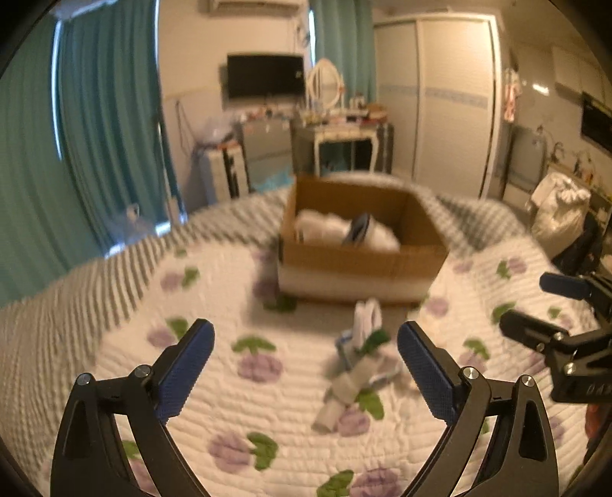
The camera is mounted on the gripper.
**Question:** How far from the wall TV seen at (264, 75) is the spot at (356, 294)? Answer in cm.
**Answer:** 208.8 cm

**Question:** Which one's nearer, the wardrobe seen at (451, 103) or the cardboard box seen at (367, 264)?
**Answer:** the cardboard box

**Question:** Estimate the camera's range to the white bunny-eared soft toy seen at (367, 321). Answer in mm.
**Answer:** 241 mm

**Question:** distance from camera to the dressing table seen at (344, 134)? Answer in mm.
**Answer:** 1882 mm

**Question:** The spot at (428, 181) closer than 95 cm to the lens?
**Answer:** no

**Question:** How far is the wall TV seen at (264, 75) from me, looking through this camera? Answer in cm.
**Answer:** 156.1 cm

